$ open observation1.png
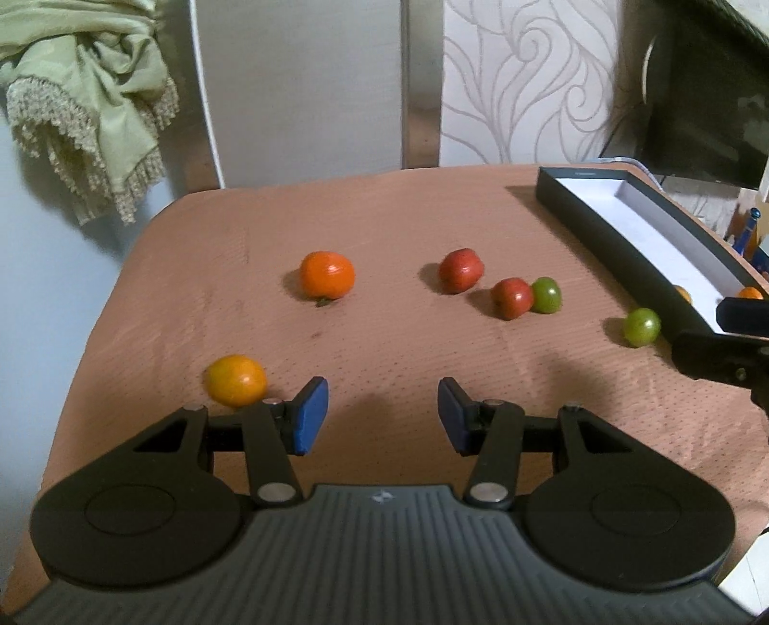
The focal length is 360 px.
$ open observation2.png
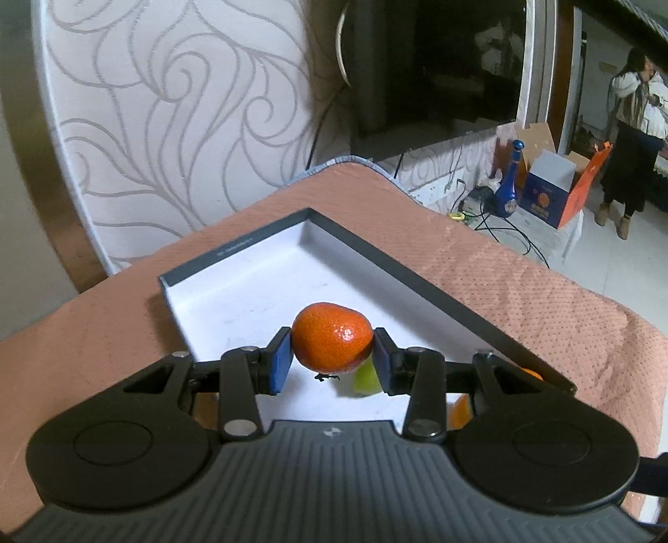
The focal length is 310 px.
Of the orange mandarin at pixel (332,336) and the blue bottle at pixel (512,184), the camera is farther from the blue bottle.
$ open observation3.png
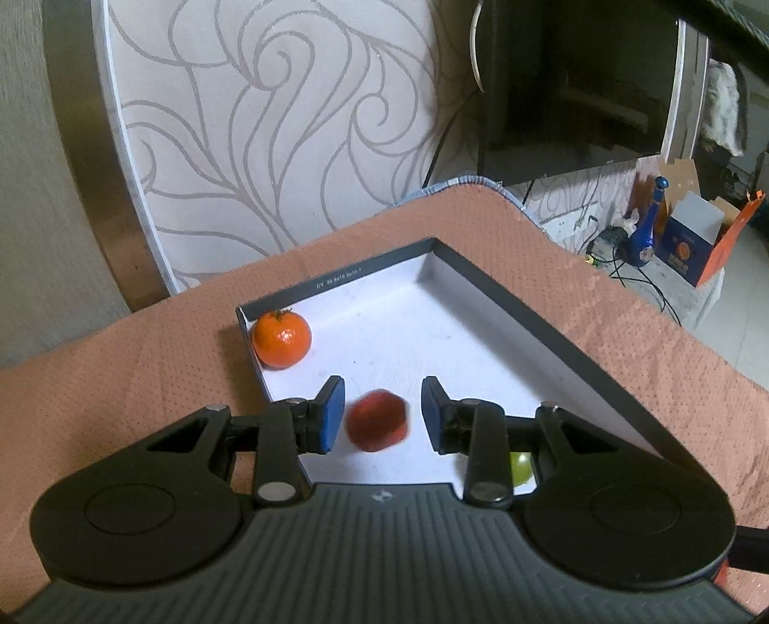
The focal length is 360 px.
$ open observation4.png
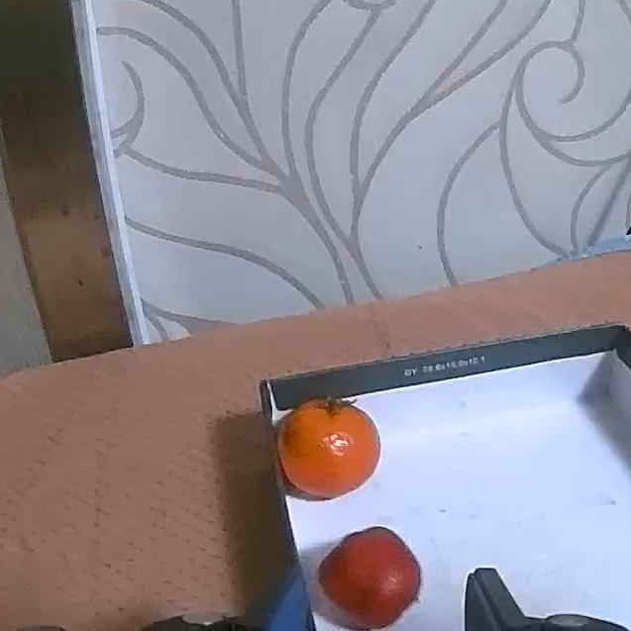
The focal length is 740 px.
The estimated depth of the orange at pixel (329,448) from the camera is twelve inches.
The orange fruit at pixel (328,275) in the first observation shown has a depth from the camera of ten inches.
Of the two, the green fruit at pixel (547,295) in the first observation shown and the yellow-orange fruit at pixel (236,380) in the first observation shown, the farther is the green fruit.
